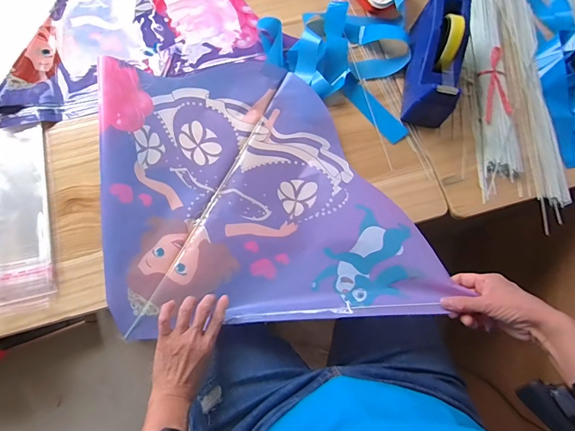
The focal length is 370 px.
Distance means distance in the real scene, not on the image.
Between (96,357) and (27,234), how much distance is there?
57.5cm

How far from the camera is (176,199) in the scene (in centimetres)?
60.0

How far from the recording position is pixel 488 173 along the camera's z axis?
2.228 feet

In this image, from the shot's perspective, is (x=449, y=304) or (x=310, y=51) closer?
(x=449, y=304)

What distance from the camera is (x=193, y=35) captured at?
69.1 cm

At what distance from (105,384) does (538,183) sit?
111.1 cm

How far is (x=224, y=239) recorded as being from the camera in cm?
58.6

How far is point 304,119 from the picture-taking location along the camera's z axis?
65.6 centimetres

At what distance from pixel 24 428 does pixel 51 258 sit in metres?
0.724

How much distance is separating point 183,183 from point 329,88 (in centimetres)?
30.5

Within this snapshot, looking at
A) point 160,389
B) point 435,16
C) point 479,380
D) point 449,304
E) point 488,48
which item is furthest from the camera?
point 479,380

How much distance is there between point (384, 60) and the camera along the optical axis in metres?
0.715

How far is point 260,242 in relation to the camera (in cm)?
59.6

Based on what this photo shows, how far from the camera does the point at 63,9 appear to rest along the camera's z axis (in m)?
0.658

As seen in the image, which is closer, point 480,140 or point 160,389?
point 160,389

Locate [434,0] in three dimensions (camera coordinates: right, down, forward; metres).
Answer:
(0.248, -0.368, 0.658)

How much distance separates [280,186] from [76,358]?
802 mm

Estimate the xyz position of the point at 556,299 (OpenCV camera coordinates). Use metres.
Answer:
(0.532, 0.168, 0.792)

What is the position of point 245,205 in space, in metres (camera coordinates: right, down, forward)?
(-0.071, -0.016, 0.607)

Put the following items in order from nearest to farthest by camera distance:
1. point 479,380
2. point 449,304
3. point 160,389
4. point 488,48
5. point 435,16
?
point 160,389 → point 449,304 → point 435,16 → point 488,48 → point 479,380

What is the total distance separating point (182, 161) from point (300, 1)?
1.318ft

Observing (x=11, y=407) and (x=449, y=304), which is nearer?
(x=449, y=304)

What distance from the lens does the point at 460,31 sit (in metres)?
0.624
